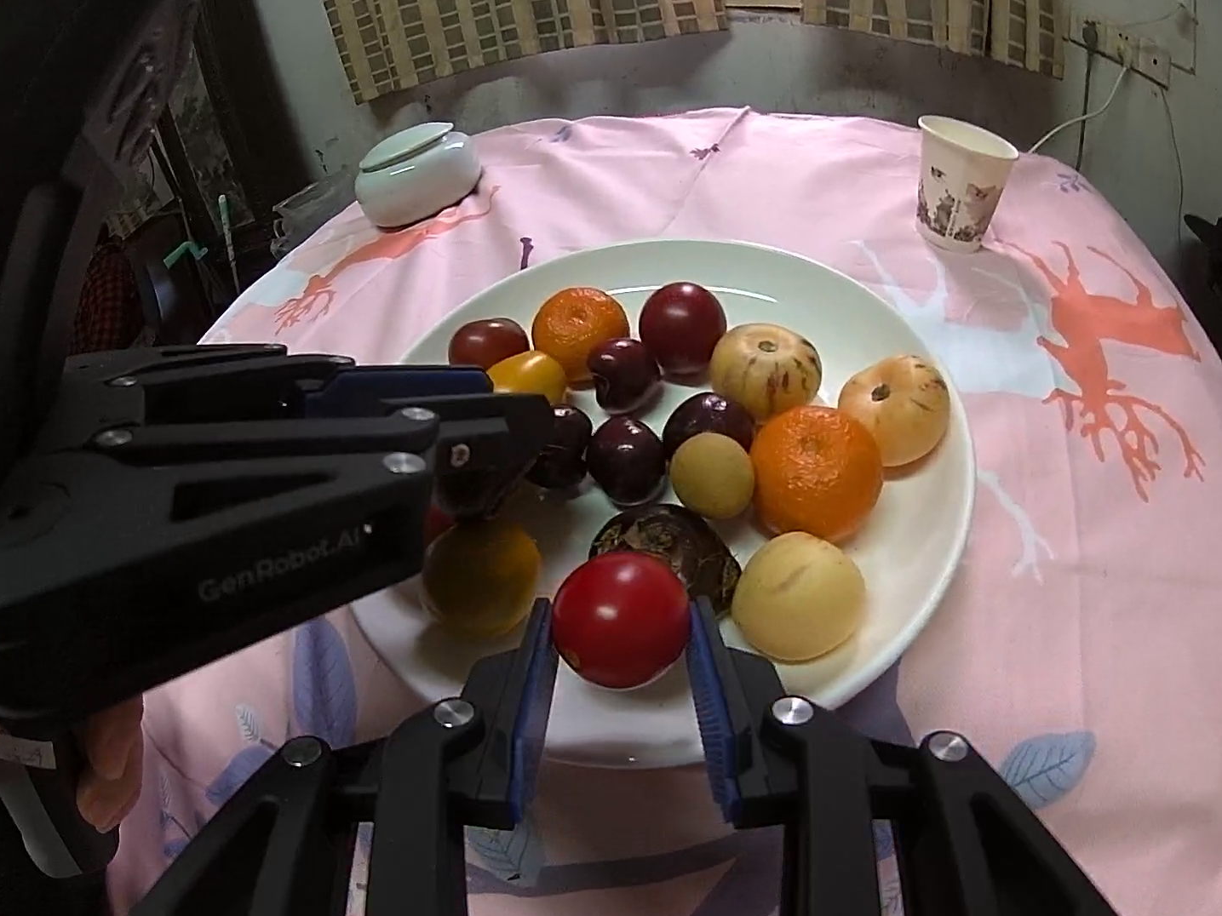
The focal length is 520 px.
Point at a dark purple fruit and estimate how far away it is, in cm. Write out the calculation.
Position in the image: (624, 457)
Opposite edges: (599, 427), (656, 494)
Span in pixels = √((656 − 599)² + (494 − 427)²) = 88 px
Physical span ≈ 3.2 cm
Depth = focal length × physical span ÷ span in pixels = 520 × 3.2 ÷ 88 = 18.9 cm
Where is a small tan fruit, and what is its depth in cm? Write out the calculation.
Position in the image: (709, 468)
Opposite edges: (711, 432), (711, 518)
Span in pixels = 518 − 432 = 86 px
Physical span ≈ 2.6 cm
Depth = focal length × physical span ÷ span in pixels = 520 × 2.6 ÷ 86 = 15.7 cm
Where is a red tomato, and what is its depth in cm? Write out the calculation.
Position in the image: (620, 615)
Opposite edges: (553, 620), (689, 620)
Span in pixels = 689 − 553 = 136 px
Physical span ≈ 2.9 cm
Depth = focal length × physical span ÷ span in pixels = 520 × 2.9 ÷ 136 = 11.1 cm
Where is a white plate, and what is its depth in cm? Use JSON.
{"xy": [909, 549], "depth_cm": 15.5}
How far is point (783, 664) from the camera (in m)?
0.145
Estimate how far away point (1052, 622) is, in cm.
13.6
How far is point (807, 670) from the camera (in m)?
0.138
